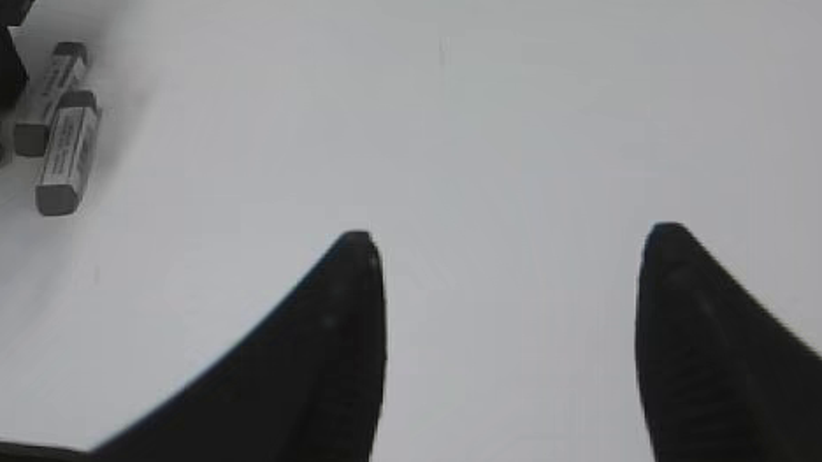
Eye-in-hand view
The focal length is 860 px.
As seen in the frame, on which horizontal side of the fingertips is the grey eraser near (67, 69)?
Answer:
left
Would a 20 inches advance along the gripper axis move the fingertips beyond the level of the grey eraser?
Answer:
yep
